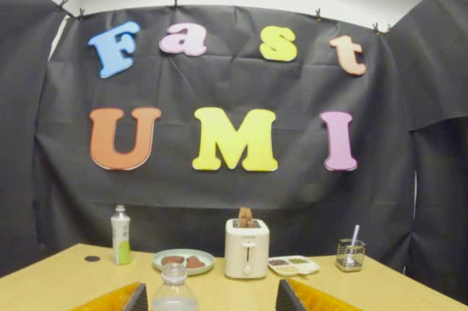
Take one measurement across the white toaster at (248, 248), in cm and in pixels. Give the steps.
Physical span ≈ 12.1 cm
Edges: (225, 248), (268, 248)
Apparent span = 268 - 225 = 43 px
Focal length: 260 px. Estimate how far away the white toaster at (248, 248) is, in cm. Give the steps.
Distance = focal length · physical span / apparent span = 260 · 12.1 / 43 = 73.2 cm
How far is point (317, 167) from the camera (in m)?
1.030
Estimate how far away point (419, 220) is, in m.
0.917
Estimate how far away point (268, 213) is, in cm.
102.6
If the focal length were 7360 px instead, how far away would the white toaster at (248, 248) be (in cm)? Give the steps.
Distance = focal length · physical span / apparent span = 7360 · 12.1 / 43 = 2071.1 cm
